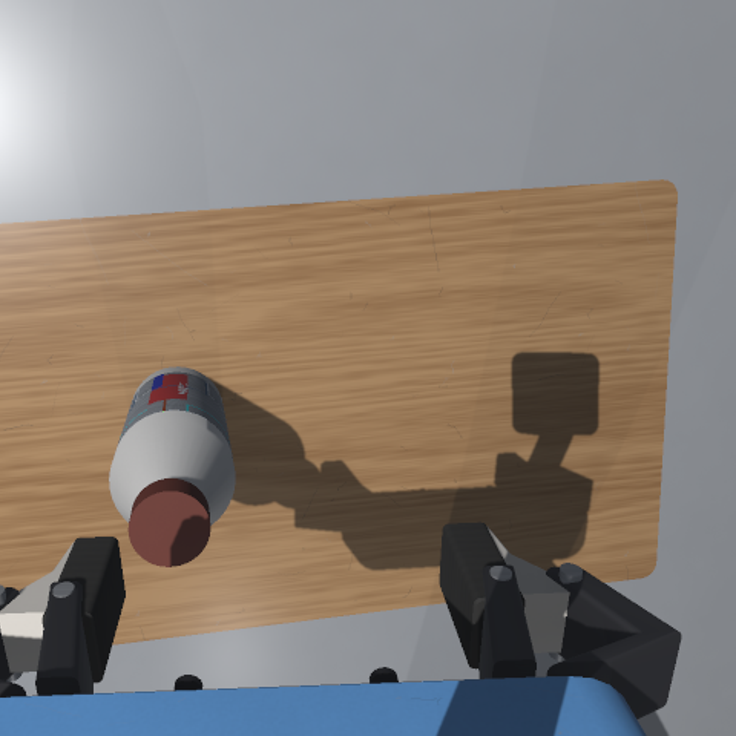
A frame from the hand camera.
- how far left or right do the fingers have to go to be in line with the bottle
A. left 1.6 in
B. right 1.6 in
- A.
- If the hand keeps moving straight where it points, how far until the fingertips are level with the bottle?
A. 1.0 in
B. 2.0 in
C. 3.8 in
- C.
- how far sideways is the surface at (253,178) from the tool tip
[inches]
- left 0.4 in
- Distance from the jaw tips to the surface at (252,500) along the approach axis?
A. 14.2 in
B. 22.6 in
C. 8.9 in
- C.
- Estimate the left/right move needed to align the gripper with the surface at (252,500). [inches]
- left 0.5 in
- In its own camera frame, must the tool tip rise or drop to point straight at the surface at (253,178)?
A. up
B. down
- A.
